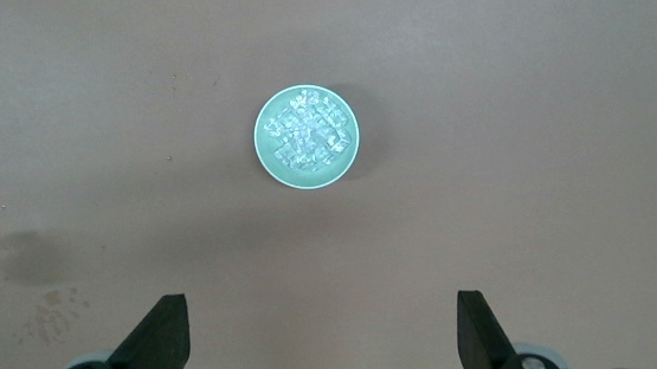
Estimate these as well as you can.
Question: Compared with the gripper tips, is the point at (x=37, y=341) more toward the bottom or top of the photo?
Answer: bottom

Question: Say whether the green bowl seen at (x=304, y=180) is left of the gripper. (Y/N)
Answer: Y

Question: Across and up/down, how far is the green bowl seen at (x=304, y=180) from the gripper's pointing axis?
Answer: left: 4.9 centimeters and down: 5.3 centimeters

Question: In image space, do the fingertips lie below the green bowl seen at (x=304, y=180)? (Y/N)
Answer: Y

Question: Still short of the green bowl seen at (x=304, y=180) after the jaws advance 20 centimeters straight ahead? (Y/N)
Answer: Y

